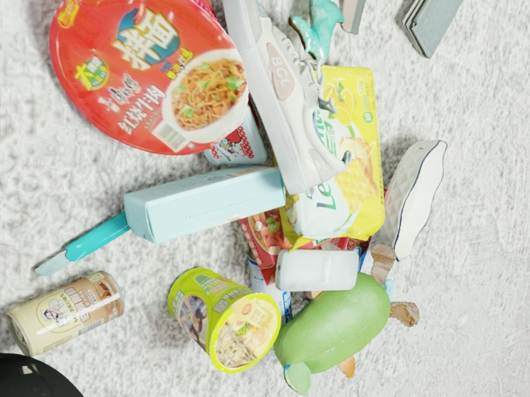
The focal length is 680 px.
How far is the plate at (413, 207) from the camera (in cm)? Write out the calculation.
Edge pixels: (438, 140), (397, 260)
Physical size parallel to the image plane ≈ 20.5 cm
Size in the image = √((438 - 397)² + (260 - 140)²) = 127 px
Depth = focal length · physical size / size in the image = 680 · 20.5 / 127 = 109.8 cm
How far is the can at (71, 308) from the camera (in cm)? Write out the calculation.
Edge pixels: (14, 336), (119, 291)
Physical size parallel to the image plane ≈ 12.8 cm
Size in the image = √((119 - 14)² + (336 - 291)²) = 114 px
Depth = focal length · physical size / size in the image = 680 · 12.8 / 114 = 76.4 cm
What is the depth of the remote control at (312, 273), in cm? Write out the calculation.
Edge pixels: (275, 270), (358, 270)
Physical size parallel to the image plane ≈ 11.1 cm
Size in the image = 358 - 275 = 83 px
Depth = focal length · physical size / size in the image = 680 · 11.1 / 83 = 90.9 cm
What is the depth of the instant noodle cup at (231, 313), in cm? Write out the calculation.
Edge pixels: (189, 269), (263, 357)
Physical size parallel to the image plane ≈ 14.9 cm
Size in the image = √((263 - 189)² + (357 - 269)²) = 115 px
Depth = focal length · physical size / size in the image = 680 · 14.9 / 115 = 88.1 cm
